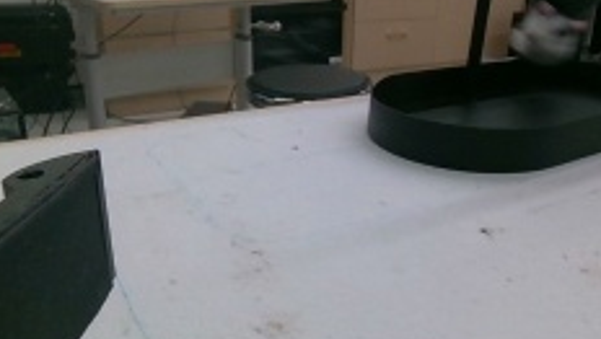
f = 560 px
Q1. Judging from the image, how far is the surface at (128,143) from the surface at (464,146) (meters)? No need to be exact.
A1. 0.2 m

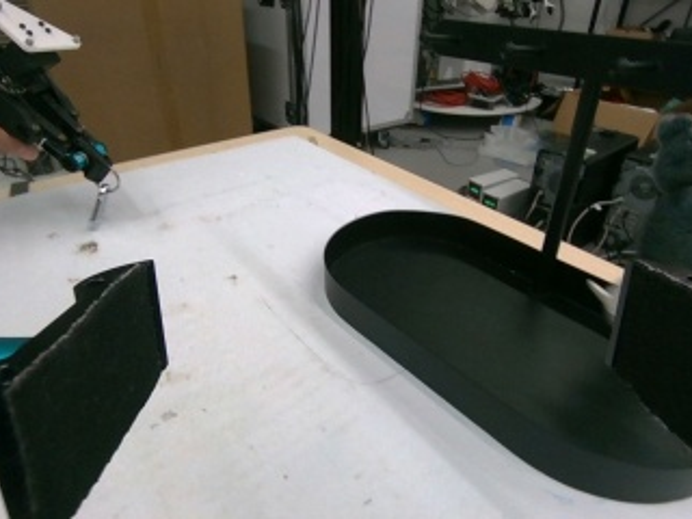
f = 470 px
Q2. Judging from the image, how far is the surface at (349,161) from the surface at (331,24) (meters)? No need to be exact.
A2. 0.9 m

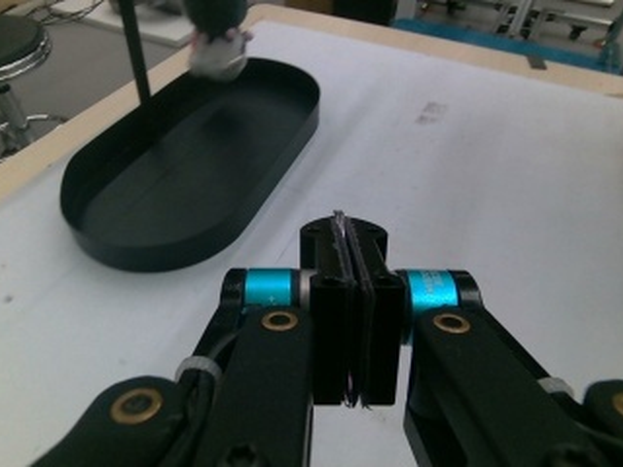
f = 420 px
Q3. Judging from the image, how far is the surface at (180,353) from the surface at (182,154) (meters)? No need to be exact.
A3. 0.2 m

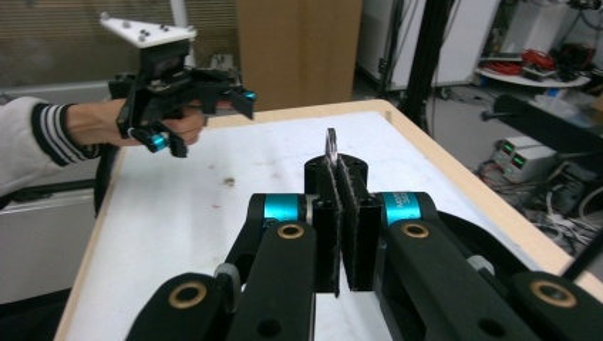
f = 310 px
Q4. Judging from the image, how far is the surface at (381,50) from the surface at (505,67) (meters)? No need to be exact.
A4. 1.1 m

